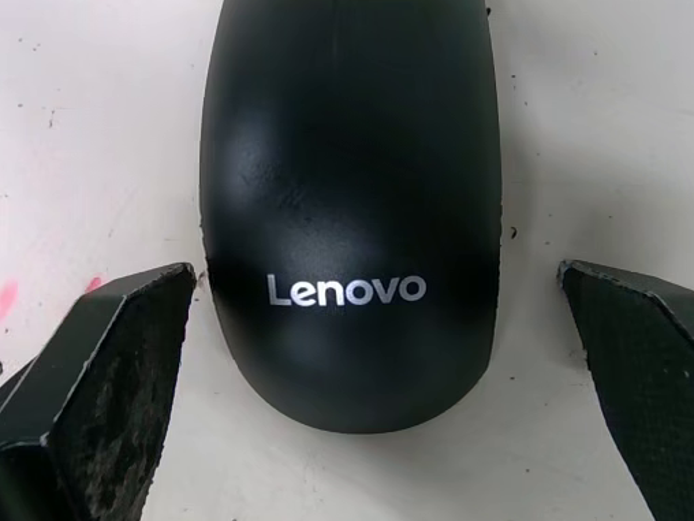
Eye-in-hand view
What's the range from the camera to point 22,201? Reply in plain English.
Point 22,201 lies at roughly 12.6cm from the camera.
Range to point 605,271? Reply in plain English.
From the lens, point 605,271 is about 9.2cm away.
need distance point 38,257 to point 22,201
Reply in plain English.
Measured in 3D, the distance from point 38,257 to point 22,201 is 1.5cm.
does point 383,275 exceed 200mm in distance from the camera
No.
